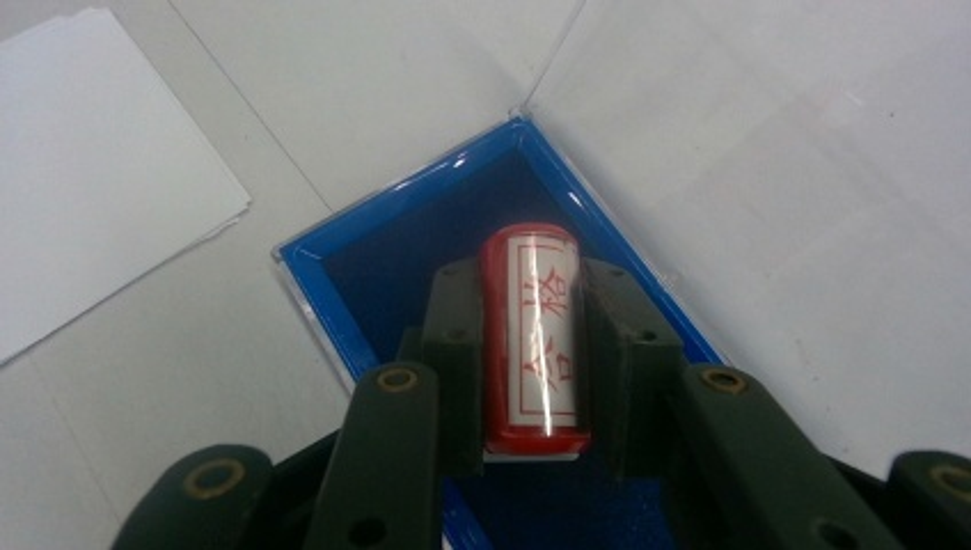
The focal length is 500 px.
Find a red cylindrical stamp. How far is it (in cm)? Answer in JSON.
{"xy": [530, 255], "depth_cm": 9.2}
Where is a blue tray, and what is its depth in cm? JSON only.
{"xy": [362, 262], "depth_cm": 13.6}
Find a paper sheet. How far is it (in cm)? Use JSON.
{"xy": [120, 186], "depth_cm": 15.6}
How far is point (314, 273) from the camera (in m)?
0.134
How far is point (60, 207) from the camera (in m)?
0.153
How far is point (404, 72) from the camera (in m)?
0.175
